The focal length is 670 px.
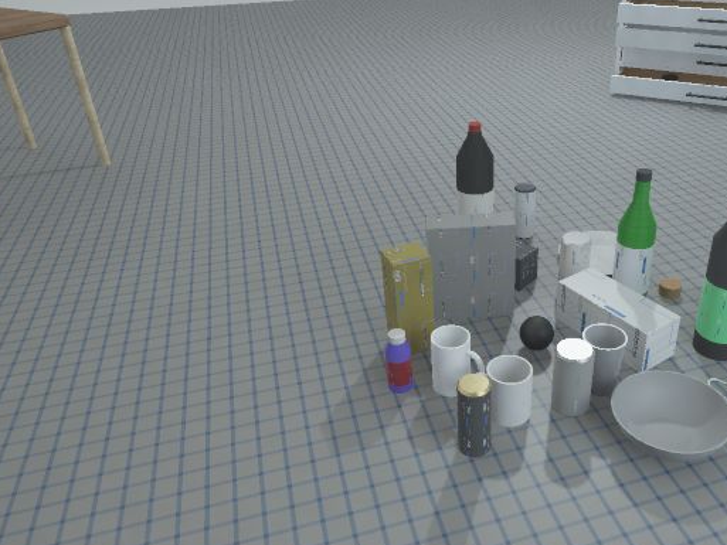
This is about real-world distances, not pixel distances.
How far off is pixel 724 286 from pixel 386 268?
0.605 m

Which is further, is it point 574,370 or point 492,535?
point 574,370

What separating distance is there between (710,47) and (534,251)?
1.472m

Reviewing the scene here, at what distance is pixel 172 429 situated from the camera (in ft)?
3.881

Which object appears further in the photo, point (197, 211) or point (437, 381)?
point (197, 211)

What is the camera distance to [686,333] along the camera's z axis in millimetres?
1250

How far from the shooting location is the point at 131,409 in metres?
1.239

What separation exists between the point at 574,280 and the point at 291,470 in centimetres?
64.4

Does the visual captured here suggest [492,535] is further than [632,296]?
No

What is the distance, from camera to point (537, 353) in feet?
4.096

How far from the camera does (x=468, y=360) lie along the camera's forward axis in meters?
1.148

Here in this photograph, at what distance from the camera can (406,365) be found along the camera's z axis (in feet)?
3.830

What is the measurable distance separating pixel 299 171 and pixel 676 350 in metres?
1.312

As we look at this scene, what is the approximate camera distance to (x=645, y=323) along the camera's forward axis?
1.146 meters

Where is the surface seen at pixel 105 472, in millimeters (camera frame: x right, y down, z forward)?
(-395, 312, 1117)

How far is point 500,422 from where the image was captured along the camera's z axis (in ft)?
3.584

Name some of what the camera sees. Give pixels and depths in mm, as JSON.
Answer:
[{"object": "bowl", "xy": [672, 415], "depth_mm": 1059}, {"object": "mug", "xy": [451, 358], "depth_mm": 1128}, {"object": "bottle", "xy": [475, 173], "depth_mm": 1499}, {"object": "can", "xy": [525, 210], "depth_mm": 1596}]

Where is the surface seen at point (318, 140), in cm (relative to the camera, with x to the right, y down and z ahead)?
(-15.3, -46.2, 238.5)
